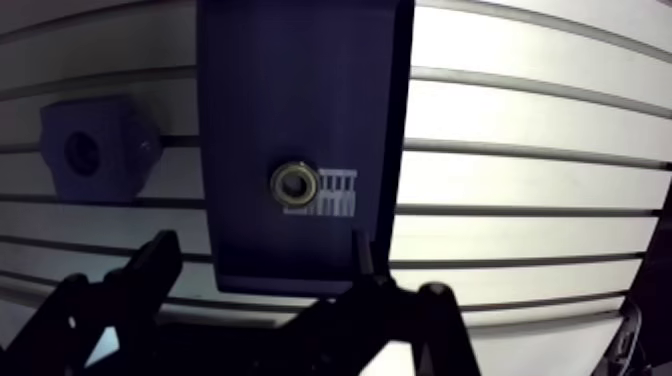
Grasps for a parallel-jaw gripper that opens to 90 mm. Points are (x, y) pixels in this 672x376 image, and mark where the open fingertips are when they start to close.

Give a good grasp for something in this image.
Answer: [[258, 171], [336, 193]]

